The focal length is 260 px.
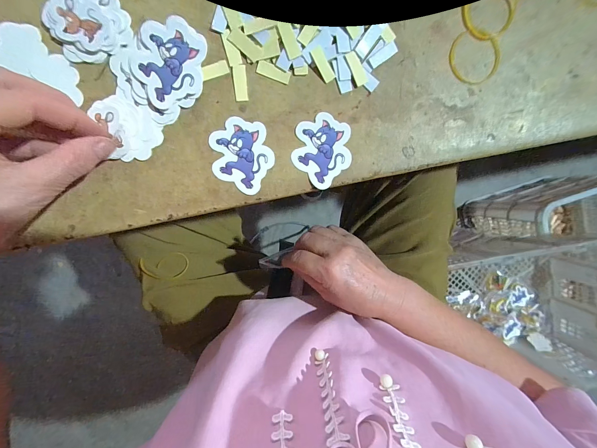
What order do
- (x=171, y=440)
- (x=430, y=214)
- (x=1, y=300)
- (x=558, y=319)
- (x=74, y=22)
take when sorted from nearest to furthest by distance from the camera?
(x=74, y=22)
(x=171, y=440)
(x=430, y=214)
(x=558, y=319)
(x=1, y=300)

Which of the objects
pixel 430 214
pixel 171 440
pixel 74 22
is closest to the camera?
pixel 74 22

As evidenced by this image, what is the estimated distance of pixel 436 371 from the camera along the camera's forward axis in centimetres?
22.1

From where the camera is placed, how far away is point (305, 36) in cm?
21.7

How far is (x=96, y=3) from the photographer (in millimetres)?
197

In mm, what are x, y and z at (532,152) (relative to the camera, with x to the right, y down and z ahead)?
(800, -246, 904)

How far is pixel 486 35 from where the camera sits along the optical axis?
23.5 centimetres

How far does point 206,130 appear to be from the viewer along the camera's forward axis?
0.739 ft

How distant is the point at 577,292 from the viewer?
69.2cm

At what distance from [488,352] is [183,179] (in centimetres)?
35.7

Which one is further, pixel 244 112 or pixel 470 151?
pixel 470 151

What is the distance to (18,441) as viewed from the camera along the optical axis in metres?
0.869

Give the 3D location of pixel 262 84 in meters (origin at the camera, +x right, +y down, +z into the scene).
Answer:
(-0.030, -0.119, 0.225)

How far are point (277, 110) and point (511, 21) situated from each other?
22.4cm

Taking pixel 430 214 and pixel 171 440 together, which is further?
pixel 430 214

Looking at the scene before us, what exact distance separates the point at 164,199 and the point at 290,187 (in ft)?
0.356

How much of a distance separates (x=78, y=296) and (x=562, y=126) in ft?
4.116

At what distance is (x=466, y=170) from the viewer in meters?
1.073

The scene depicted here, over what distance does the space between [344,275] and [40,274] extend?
1.119 meters

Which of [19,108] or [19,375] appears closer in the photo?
[19,108]

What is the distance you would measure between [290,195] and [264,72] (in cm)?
10.6

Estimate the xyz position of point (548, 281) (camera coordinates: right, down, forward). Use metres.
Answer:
(0.662, 0.153, 0.700)

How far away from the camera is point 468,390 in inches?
8.04
